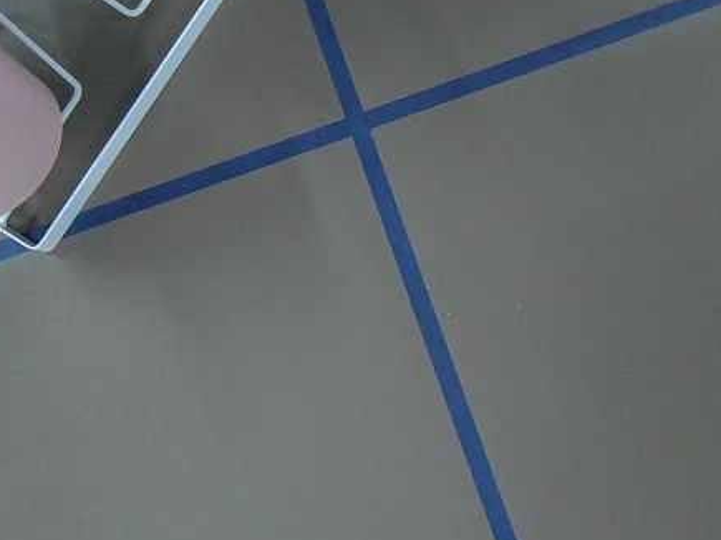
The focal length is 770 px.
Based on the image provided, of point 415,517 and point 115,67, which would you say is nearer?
point 415,517

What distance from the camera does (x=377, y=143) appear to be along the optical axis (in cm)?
39.3

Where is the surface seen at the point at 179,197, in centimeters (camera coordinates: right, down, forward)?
(-9.2, -3.7, 40.0)

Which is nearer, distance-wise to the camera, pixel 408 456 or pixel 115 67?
pixel 408 456

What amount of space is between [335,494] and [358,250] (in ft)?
0.395

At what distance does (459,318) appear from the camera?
1.256 ft

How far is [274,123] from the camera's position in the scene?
1.307 ft

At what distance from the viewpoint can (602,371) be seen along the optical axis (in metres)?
0.375

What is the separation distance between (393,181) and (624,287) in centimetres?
12.7

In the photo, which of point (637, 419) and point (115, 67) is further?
point (115, 67)

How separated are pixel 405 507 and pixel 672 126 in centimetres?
23.2

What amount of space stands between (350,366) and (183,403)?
85 millimetres

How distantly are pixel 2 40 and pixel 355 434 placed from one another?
0.275 metres

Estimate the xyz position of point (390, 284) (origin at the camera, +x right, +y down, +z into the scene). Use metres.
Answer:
(0.015, 0.007, 0.387)

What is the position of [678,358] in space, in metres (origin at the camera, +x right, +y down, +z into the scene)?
(0.156, 0.044, 0.372)

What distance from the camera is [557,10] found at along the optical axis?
1.277 feet

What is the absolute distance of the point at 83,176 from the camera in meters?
0.404

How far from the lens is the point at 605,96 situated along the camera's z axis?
0.384 meters

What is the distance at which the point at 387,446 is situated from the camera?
381 mm

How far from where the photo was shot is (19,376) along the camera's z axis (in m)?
0.400

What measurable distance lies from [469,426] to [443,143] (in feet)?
0.468
